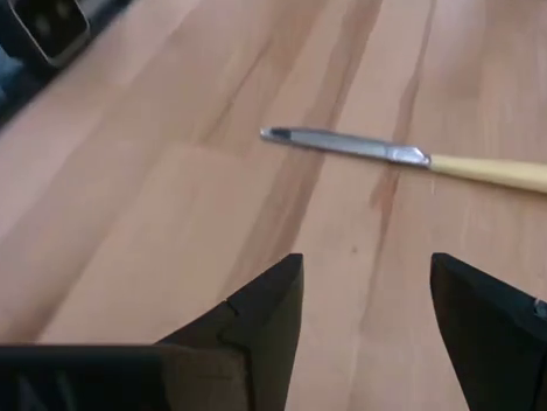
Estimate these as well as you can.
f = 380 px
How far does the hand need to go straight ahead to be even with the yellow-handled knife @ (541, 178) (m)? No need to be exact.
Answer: 0.13 m more.
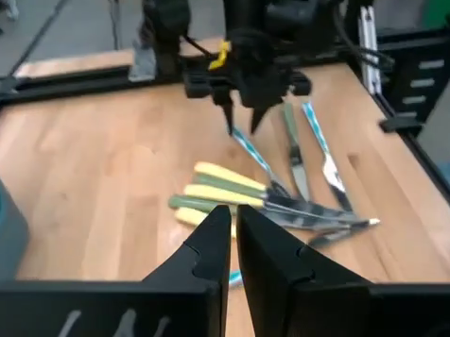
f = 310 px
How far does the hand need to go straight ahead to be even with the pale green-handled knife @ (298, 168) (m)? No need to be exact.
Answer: 0.32 m more.
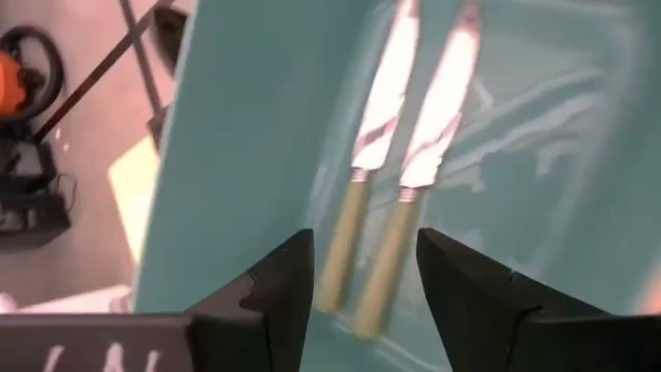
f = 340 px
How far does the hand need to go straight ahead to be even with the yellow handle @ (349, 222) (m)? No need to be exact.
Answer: 0.11 m more.
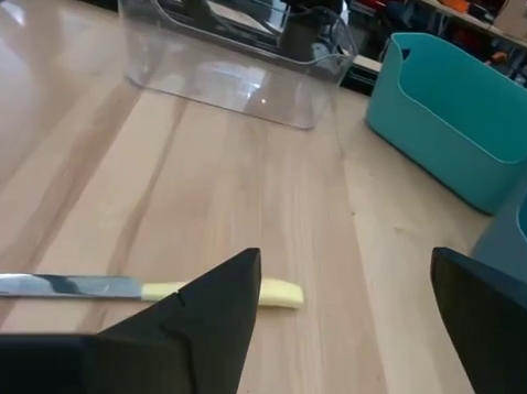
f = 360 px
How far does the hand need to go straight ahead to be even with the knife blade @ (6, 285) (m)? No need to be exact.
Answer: 0.08 m more.
